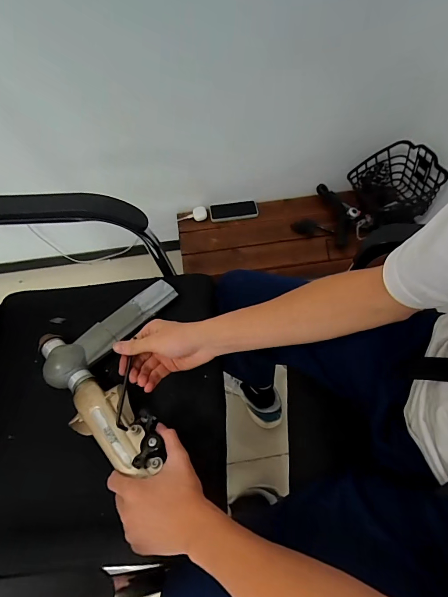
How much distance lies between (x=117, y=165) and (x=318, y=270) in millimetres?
669

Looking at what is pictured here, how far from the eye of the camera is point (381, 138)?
100.3 centimetres

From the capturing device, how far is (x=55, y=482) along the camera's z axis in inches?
20.09

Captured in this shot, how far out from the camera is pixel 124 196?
1109 mm

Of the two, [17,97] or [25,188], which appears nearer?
[17,97]

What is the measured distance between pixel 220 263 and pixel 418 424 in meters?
0.755

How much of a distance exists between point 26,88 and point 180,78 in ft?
1.302

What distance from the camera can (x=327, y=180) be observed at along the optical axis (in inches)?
46.17

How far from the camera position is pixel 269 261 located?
1.092 metres

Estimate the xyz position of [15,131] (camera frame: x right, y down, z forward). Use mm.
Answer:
(-530, -426, 865)

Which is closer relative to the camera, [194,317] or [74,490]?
[74,490]

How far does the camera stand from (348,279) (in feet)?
1.339

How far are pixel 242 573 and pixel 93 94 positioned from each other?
841 mm

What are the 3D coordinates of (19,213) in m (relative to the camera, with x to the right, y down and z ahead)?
(-0.321, -0.135, 0.538)

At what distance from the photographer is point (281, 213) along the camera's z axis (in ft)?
3.934

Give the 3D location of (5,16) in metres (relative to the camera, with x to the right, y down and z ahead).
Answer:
(-0.369, -0.478, 0.573)

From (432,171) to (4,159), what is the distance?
1.217 m

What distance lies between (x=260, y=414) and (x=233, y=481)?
183mm

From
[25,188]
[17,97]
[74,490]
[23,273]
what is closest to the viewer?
[74,490]

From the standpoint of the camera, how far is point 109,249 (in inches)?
50.05

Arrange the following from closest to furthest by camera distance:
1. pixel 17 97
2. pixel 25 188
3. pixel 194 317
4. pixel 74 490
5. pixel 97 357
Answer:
pixel 74 490
pixel 97 357
pixel 194 317
pixel 17 97
pixel 25 188

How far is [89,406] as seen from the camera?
19.41 inches

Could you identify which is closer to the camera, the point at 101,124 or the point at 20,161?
the point at 101,124
